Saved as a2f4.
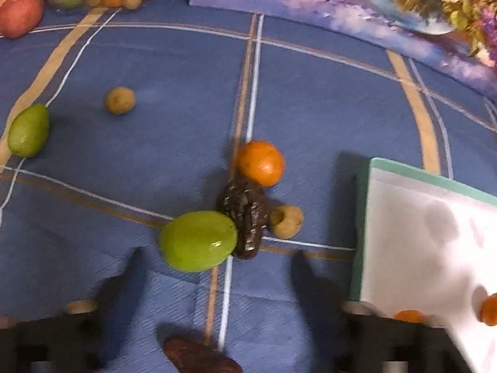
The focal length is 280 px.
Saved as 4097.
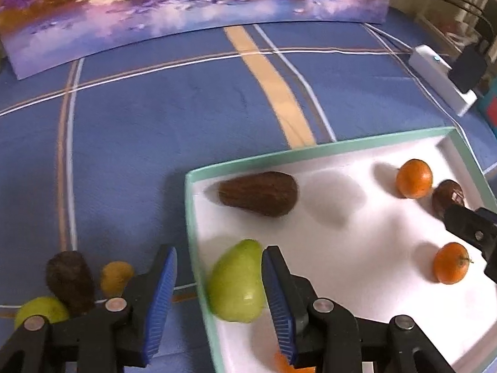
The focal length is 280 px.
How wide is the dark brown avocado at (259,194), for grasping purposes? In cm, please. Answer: 3.0
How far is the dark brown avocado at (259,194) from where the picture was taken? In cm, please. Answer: 18.9
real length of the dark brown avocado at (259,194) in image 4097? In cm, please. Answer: 5.8
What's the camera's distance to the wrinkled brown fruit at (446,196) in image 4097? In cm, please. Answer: 18.4
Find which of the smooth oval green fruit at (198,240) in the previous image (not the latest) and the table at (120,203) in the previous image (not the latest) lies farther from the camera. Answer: table
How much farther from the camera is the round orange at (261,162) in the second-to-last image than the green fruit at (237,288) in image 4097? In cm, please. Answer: 5.2
